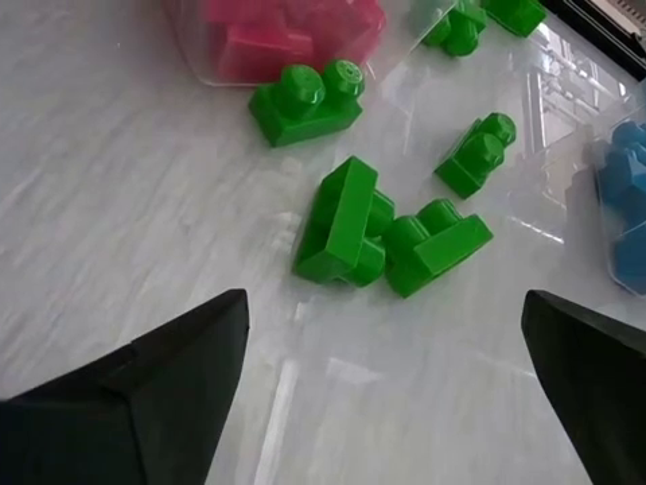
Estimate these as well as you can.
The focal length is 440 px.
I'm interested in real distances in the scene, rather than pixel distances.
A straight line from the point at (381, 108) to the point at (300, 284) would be 15.9 cm long.
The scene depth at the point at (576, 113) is 46.1 cm.
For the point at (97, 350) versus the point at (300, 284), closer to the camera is the point at (97, 350).
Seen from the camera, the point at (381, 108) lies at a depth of 31.6 cm.
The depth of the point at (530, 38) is 48.8 cm.
